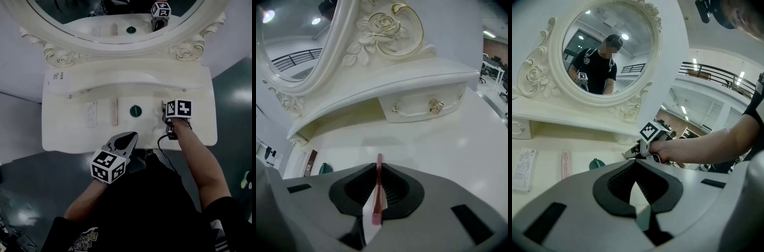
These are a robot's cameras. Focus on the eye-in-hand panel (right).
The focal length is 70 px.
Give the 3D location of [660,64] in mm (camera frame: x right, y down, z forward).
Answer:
(168, -440, 433)

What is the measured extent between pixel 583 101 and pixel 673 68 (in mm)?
784

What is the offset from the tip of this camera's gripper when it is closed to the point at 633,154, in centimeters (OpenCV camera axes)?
(-1.6, 5.9, 16.0)

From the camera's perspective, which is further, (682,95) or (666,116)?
(666,116)

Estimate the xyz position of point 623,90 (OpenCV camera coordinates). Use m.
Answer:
(-0.083, -0.199, 0.390)

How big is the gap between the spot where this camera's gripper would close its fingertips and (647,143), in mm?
122

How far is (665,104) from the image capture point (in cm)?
426.9

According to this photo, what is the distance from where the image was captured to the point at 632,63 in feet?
13.519

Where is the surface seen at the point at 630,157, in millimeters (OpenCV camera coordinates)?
(-30, 132, 295)

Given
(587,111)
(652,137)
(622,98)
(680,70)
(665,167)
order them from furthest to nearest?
(680,70)
(622,98)
(587,111)
(652,137)
(665,167)

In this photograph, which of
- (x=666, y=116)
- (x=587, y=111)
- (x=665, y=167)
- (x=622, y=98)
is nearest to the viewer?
(x=665, y=167)

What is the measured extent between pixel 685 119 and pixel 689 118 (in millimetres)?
313

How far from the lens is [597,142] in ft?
1.056

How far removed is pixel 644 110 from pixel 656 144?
38.2cm

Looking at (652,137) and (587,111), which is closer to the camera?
(652,137)

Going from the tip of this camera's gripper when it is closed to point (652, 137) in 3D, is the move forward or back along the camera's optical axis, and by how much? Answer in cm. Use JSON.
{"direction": "forward", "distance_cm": 11.8}

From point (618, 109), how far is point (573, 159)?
0.327m

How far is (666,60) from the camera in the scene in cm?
45.7

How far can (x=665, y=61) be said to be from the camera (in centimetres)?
45.3

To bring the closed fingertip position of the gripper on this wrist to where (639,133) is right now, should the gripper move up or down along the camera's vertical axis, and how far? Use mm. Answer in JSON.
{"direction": "up", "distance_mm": 25}

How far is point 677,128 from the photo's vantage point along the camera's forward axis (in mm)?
4486

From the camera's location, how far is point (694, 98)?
2366 mm

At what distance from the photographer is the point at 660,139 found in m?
0.250

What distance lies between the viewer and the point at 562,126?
248mm

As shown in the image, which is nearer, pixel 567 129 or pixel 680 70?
pixel 567 129

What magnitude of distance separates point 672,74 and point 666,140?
0.705 metres

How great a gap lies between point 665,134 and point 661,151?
0.061 m
